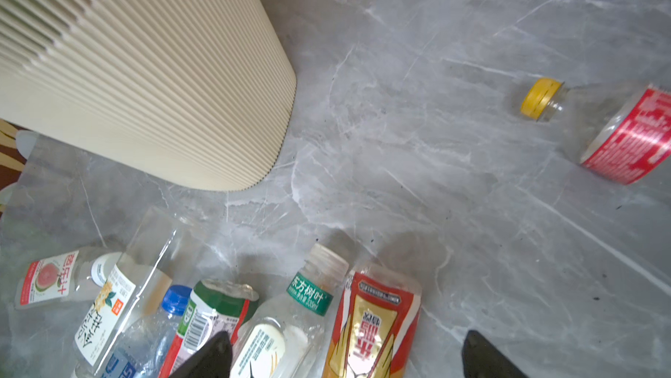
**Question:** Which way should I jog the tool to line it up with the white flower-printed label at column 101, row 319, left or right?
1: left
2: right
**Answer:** 1

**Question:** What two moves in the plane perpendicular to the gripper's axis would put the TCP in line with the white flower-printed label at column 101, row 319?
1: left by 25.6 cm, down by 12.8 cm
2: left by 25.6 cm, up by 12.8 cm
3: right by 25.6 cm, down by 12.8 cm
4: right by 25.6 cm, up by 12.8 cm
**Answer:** 1

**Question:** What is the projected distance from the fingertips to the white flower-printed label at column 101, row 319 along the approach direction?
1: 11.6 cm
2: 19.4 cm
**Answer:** 1

